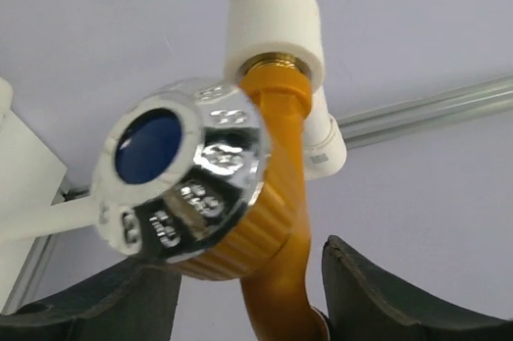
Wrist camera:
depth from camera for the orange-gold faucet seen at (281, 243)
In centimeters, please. 8.8 centimetres.
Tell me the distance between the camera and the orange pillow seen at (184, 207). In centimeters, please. Orange pillow not visible.
